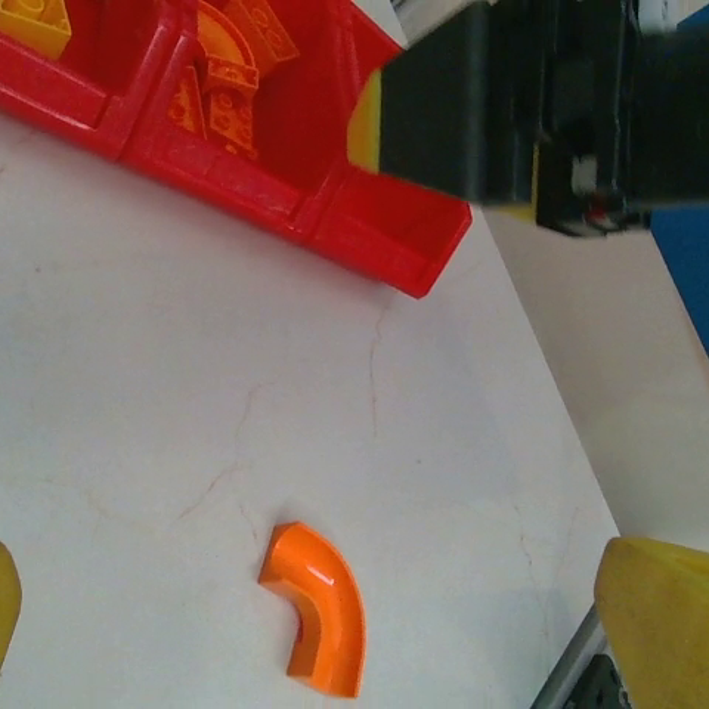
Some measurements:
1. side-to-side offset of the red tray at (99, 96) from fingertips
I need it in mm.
left: 93
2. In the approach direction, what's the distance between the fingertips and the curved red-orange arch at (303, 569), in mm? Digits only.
144
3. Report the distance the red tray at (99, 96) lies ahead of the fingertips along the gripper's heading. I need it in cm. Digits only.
22.0
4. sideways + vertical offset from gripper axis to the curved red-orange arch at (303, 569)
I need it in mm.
right: 1, down: 150
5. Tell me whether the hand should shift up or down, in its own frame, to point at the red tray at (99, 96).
up
